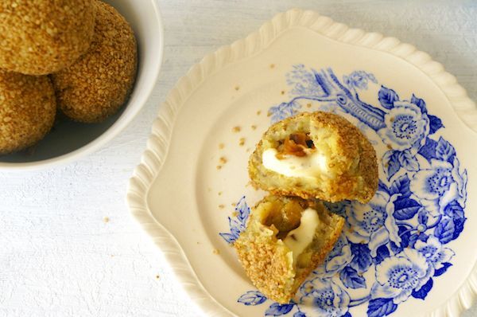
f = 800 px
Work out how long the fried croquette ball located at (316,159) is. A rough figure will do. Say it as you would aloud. Six centimetres.
